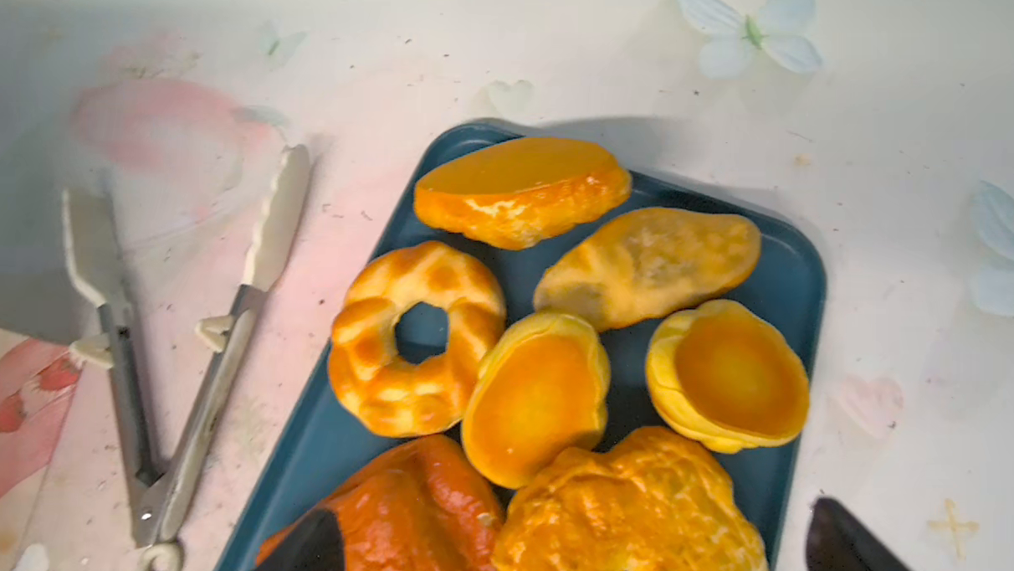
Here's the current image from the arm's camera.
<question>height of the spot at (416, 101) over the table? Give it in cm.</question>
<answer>0.0 cm</answer>
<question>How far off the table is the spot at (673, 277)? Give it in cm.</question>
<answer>4.8 cm</answer>
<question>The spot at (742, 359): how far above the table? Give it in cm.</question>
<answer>5.3 cm</answer>
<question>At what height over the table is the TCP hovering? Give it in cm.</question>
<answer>24.1 cm</answer>
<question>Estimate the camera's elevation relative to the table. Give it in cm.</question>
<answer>34.7 cm</answer>
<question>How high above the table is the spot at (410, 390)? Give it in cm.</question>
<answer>3.1 cm</answer>
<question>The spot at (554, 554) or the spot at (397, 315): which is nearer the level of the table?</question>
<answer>the spot at (397, 315)</answer>
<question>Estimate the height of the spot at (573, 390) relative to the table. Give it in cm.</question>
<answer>6.1 cm</answer>
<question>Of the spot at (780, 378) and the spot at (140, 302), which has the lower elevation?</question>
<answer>the spot at (140, 302)</answer>
